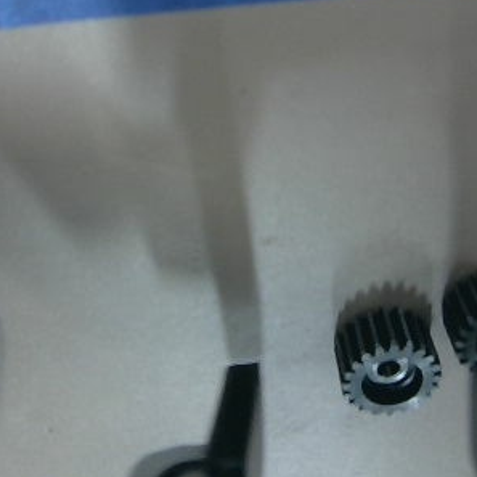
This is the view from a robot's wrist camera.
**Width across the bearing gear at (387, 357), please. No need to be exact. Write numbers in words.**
two centimetres

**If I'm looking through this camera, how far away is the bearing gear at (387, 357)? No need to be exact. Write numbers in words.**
fifteen centimetres

